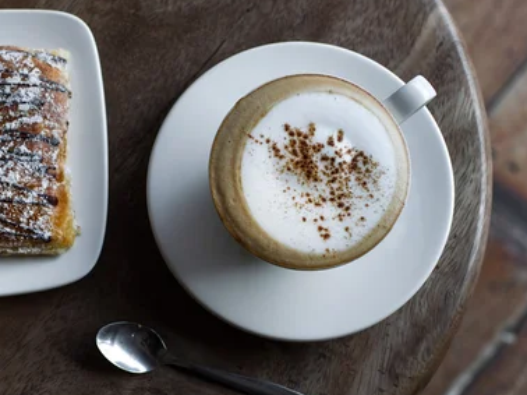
Judging from the image, the spoon bowl is about 3.6 cm long.
In camera coordinates, the milk foam has a depth of 57.6 cm.
A gripper closing on the coffee cup needs an opening of about 9.4 cm.
